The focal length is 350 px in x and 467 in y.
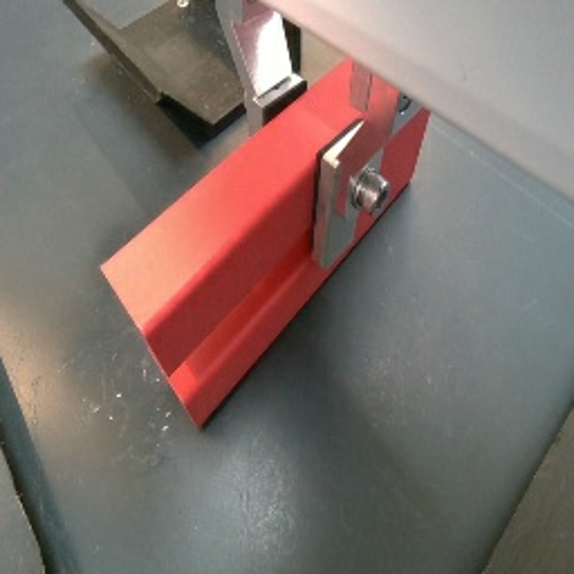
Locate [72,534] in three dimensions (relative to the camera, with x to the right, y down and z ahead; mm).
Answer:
(-79, 70, 132)

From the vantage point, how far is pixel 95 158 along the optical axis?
8.57 inches

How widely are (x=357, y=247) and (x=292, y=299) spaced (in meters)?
0.046

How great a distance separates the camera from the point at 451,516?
0.129 metres

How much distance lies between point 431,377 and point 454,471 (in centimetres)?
2.9

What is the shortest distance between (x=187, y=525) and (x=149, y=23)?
0.265m

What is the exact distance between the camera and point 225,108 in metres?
0.220

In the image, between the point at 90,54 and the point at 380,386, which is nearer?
the point at 380,386

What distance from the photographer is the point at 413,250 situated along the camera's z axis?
17.8 cm

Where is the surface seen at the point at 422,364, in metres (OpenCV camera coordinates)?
(0.062, 0.025, 0.153)

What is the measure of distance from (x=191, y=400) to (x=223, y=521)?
0.118 ft

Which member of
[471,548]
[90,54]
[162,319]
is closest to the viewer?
[162,319]

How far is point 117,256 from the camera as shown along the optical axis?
4.19 inches

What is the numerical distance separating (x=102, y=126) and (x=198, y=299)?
0.174 metres

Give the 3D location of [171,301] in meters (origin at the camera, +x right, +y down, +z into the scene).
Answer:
(-0.031, 0.003, 0.101)

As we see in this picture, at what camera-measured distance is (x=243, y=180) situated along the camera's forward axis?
118mm

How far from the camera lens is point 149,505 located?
0.443 feet

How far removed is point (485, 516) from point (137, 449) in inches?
5.35

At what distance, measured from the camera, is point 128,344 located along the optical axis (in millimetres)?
164

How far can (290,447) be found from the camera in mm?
142

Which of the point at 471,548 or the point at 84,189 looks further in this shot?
the point at 84,189

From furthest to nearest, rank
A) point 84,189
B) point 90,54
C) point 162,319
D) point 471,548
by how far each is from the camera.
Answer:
point 90,54
point 84,189
point 471,548
point 162,319

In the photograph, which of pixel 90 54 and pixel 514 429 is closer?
pixel 514 429
